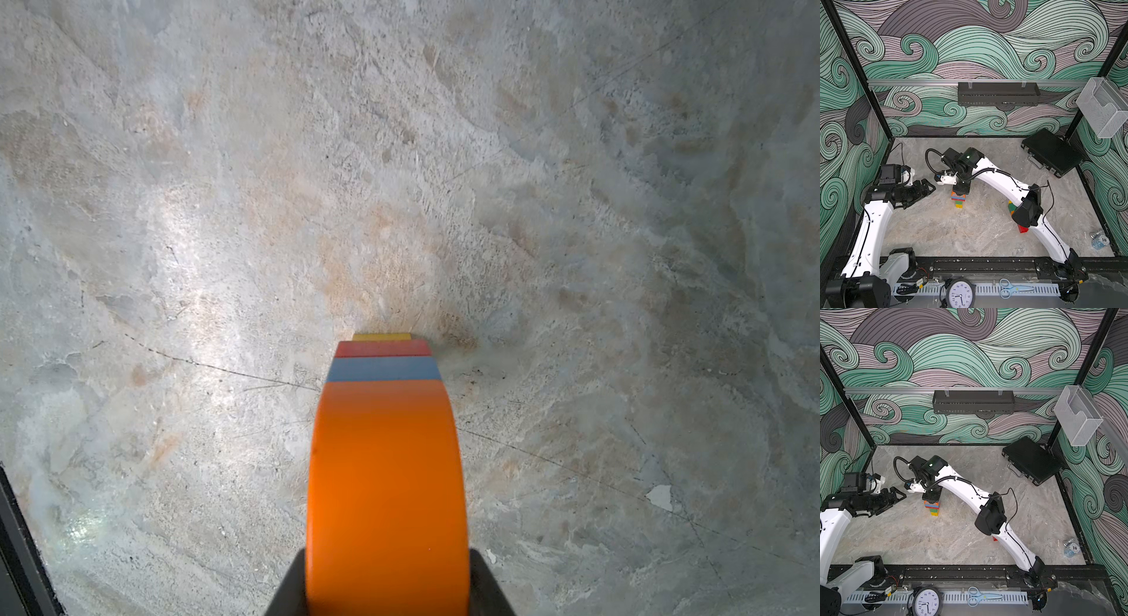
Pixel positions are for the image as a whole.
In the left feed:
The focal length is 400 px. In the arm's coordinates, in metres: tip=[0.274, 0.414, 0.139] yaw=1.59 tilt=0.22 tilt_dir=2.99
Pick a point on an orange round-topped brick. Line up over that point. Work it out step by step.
Orange round-topped brick: at (386, 501)
Going straight down, the gripper lands at: (383, 575)
Offset right in the image ≈ 0.000 m
Offset up in the image ≈ 0.025 m
Image right, in the arm's axes = (cos(yaw), sin(yaw)) = (cos(1.59), sin(1.59)) = (-0.019, 1.000)
Image up, in the arm's axes = (-sin(yaw), cos(yaw)) = (-1.000, -0.019)
Move = offset right × image right + offset up × image up = 0.000 × (-0.019, 1.000) + 0.025 × (-1.000, -0.019) = (-0.025, 0.000) m
Goal = tip + move = (0.274, 0.414) + (-0.025, 0.000) = (0.249, 0.414) m
Length of the move = √((-0.025)² + 0.000²) = 0.025 m
Lined up to begin with (within 0.02 m)? 0.025 ≥ 0.02, so no
